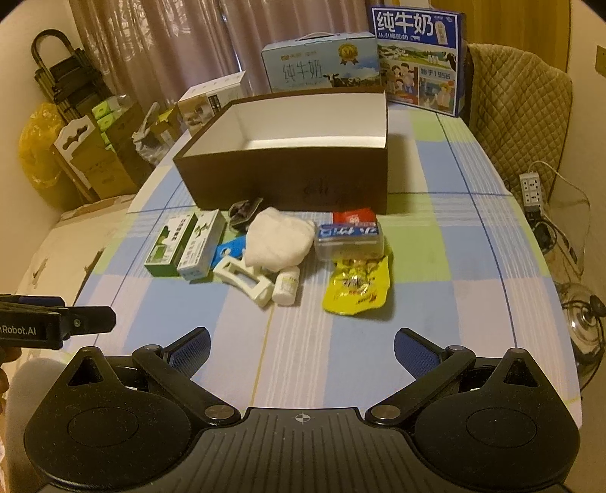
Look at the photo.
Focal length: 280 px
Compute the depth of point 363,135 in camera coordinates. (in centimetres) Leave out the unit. 55.7
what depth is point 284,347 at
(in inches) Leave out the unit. 12.3
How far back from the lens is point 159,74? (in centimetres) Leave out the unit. 135.1
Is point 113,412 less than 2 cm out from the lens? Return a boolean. false
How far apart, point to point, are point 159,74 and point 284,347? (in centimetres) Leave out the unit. 188.9
